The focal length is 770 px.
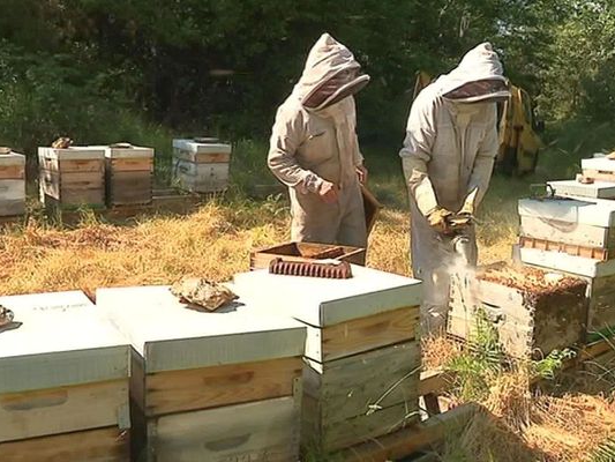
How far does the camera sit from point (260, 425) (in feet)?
7.03

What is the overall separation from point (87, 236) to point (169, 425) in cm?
458

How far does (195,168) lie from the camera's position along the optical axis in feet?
25.0

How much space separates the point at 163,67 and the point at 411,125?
8.73m

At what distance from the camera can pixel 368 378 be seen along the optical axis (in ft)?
7.99

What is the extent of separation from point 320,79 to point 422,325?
1.44 metres

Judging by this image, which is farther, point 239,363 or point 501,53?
point 501,53

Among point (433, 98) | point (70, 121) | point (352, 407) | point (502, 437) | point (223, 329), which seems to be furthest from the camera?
point (70, 121)

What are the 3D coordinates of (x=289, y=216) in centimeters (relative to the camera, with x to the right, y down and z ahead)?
(-18, -14, 761)

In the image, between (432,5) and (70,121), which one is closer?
(70,121)

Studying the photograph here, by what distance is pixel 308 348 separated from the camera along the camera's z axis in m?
2.35

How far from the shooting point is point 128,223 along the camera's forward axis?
6.98 m

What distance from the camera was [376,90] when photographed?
12.7 meters

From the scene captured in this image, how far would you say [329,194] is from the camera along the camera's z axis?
3602 millimetres

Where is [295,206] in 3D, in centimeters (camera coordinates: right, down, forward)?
(-6, -13, 391)

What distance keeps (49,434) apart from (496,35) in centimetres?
1465

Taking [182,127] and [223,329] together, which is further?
[182,127]

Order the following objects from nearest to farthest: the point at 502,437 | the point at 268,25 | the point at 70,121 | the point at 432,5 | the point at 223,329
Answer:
the point at 223,329, the point at 502,437, the point at 70,121, the point at 268,25, the point at 432,5

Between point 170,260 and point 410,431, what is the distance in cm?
338

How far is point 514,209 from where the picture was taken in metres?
8.74

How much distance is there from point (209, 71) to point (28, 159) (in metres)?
4.10

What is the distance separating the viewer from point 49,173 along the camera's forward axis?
22.7 ft

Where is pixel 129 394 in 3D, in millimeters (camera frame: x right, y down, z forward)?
(-484, 445, 2116)
